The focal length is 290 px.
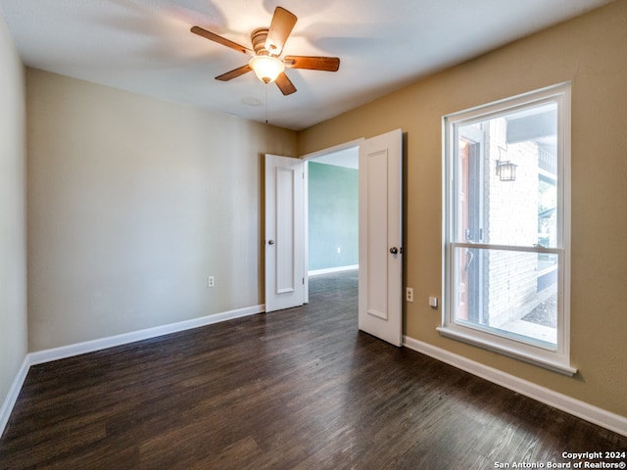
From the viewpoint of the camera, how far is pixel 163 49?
2145mm

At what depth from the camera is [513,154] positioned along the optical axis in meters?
2.17

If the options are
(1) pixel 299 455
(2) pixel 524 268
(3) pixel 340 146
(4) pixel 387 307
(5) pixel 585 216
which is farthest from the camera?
(3) pixel 340 146

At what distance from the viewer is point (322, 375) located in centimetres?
226

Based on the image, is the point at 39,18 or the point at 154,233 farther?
the point at 154,233

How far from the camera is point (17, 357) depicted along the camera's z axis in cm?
208

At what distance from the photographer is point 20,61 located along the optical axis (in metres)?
2.24

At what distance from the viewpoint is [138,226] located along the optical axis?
2.92 meters

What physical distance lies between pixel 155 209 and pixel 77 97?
117 centimetres

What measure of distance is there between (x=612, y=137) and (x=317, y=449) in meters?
2.43

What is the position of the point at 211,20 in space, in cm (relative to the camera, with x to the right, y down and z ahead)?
(-65, -137, 183)

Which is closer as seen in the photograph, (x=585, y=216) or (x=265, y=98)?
(x=585, y=216)

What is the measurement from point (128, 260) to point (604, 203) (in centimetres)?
380

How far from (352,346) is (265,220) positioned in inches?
75.2

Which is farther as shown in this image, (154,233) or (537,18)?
(154,233)

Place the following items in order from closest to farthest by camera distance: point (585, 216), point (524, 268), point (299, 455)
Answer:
point (299, 455) → point (585, 216) → point (524, 268)

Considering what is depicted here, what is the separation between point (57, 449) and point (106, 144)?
244 centimetres

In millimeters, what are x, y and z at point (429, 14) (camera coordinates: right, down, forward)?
(724, -1378, 1784)

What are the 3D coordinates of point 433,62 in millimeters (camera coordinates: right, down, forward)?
(968, -1395, 2309)

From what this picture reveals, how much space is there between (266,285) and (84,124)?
2518mm

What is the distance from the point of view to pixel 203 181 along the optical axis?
3.33 metres

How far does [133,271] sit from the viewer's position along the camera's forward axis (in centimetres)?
290

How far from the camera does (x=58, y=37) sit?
79.4 inches
